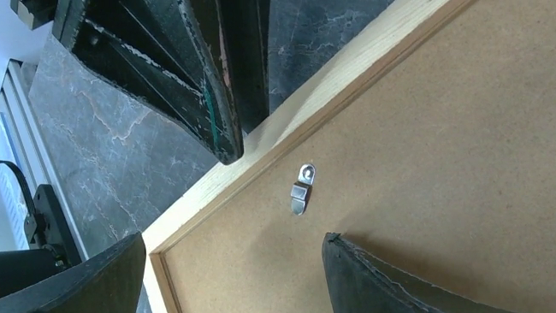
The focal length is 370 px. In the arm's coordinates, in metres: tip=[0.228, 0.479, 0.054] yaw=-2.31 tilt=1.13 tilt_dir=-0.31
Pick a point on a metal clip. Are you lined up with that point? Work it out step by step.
Metal clip: at (303, 186)
Where the gripper would land if it went straight down: (279, 239)
Error right in the image ~ 0.015 m
Error up in the image ~ 0.024 m
Image right, in the arm's axes = (cos(yaw), sin(yaw)) = (cos(-2.31), sin(-2.31)) = (-0.674, -0.739)
Image up, in the arm's axes = (-sin(yaw), cos(yaw)) = (0.739, -0.674)
Move = error right * image right + error up * image up = 0.015 * (-0.674, -0.739) + 0.024 * (0.739, -0.674) = (0.008, -0.027) m
New position = tip + move = (0.228, 0.479) + (0.008, -0.027) = (0.236, 0.452) m
Distance to move = sqrt(0.008**2 + (-0.027)**2) = 0.028 m
Lined up (within 0.02 m)? 0.028 >= 0.02, so no
